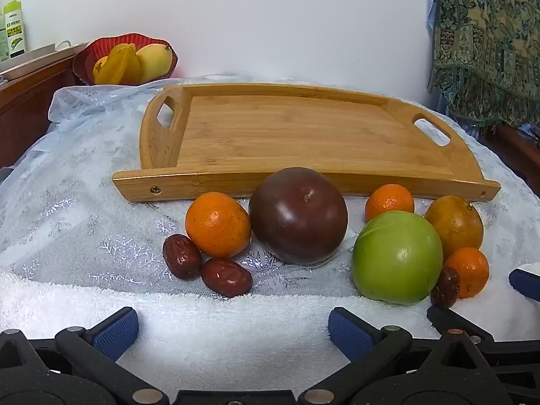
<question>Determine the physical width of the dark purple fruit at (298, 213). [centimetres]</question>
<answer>6.1 cm</answer>
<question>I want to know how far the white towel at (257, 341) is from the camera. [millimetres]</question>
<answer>140 mm</answer>
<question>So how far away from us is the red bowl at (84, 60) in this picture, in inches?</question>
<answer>18.3 in</answer>
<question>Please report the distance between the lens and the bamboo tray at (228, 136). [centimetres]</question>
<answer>28.7 cm</answer>
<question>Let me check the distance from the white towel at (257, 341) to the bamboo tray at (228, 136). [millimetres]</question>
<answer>216 mm</answer>
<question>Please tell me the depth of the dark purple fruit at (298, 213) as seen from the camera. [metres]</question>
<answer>0.164 m</answer>
